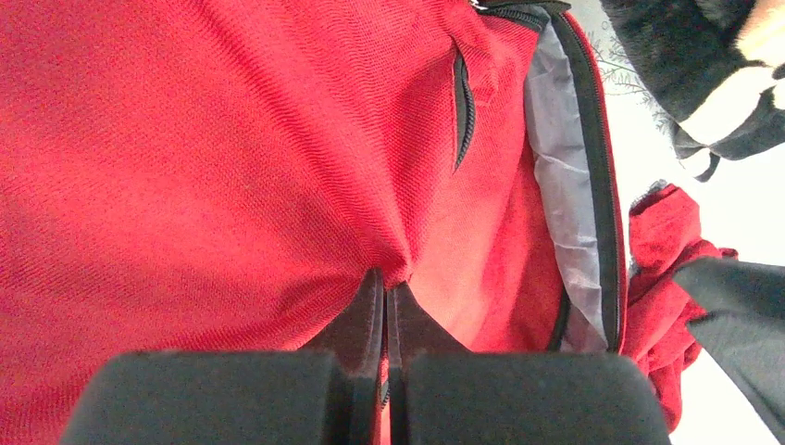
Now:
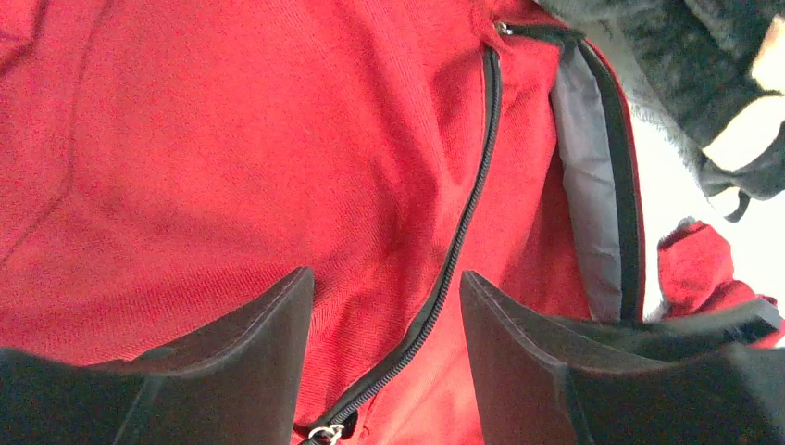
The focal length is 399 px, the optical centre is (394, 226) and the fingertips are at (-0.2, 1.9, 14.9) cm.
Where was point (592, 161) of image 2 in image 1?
[565, 149]
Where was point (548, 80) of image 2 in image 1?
[523, 71]
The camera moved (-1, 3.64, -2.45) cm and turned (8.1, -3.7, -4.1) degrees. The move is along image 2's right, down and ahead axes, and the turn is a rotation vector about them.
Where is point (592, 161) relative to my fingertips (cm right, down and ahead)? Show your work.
Match in image 1: (565, 149)
Lens distortion: small
Without the rotation = (565, 149) rotated by (-8.1, 3.7, 4.1) degrees = (597, 218)
Disparity in y = 218 - 161 = 57 px
Pixels from centre = 218 - 226 = -8 px
Depth = (focal length * move down - pixels from centre * move ahead) / disparity = (399 * 3.64 - (-8) * (-2.45)) / 57 = (1452.36 - 19.6) / 57 = 1432.76 / 57 = 25.1 cm
Right of the camera = (x - centre x) * depth / focal length = (592 - 394) * 25.1 / 399 = 12.5 cm
Down from the camera = (y - centre y) * depth / focal length = (161 - 226) * 25.1 / 399 = -4.1 cm
From the fingertips = (right, down, depth) - fingertips = (12.5, -4.1, 25.1) - (-0.2, 1.9, 14.9) = (12.7, -6.0, 10.2) cm
Between the fingers? no
